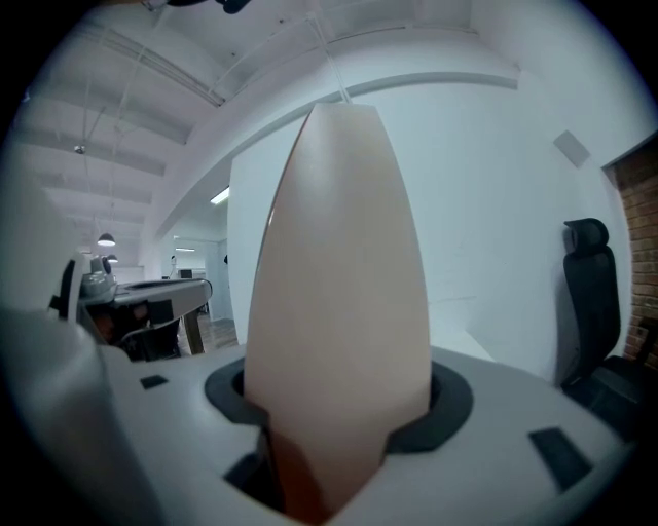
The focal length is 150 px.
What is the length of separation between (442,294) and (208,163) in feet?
7.121

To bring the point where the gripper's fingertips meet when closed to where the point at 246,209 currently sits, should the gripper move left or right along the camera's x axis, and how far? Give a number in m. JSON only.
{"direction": "left", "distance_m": 0.585}

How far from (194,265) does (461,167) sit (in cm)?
584.1

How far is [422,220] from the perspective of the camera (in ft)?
1.886

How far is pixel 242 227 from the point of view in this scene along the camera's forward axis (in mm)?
968

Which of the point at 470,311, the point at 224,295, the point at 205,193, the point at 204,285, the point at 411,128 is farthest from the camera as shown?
the point at 224,295

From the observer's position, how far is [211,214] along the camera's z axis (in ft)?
11.424

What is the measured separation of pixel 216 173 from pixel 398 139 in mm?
1640

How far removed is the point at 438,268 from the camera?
54.6cm

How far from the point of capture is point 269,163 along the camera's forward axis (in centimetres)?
90.3

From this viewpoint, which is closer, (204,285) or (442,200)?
(204,285)

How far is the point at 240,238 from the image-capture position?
3.184 ft

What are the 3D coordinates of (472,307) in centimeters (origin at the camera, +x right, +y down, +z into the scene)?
(56.4, 18.9, 48.5)

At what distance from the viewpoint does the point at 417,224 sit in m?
0.582

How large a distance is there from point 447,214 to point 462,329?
1.565 feet

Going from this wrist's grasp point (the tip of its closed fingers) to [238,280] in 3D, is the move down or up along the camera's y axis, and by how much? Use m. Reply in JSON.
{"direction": "down", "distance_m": 0.085}

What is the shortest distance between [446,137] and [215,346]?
12.522 feet

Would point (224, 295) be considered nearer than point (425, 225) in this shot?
No

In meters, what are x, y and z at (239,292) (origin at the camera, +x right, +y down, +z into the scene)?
(-0.638, 0.215, 0.960)

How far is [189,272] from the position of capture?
5.228ft

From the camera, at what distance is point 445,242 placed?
538 mm

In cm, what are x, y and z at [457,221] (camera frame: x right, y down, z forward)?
(50.5, -16.0, 52.0)

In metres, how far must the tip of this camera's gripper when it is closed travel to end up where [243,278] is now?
1.024

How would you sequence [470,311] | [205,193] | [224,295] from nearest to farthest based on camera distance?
[470,311]
[205,193]
[224,295]

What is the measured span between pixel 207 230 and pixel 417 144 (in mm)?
5273

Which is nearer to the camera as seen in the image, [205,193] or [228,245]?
[228,245]

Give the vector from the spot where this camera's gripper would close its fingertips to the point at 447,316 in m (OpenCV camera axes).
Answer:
(0.473, 0.173, 0.416)
